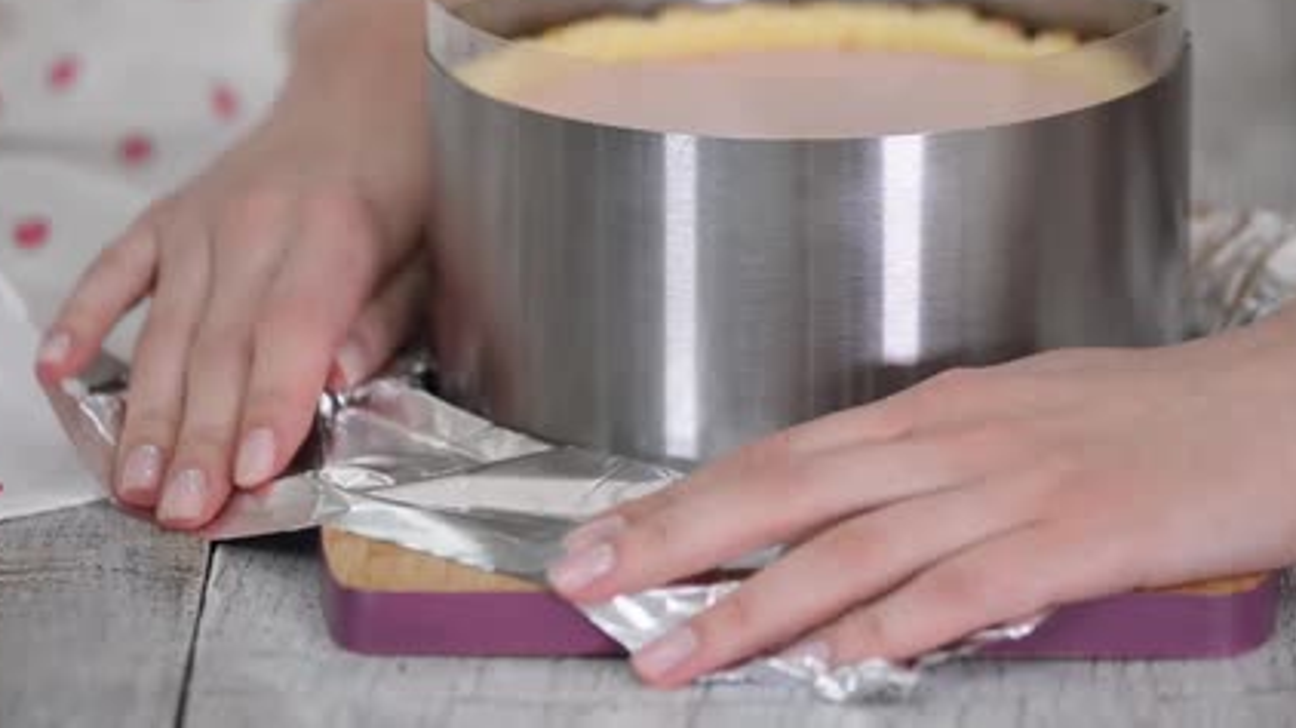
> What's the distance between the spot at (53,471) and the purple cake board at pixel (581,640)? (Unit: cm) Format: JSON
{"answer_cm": 16.1}
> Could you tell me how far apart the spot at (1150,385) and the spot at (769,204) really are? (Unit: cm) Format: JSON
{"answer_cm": 9.7}
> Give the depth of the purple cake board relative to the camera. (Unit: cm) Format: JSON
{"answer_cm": 85.0}
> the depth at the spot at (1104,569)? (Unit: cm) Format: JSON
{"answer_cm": 82.2}
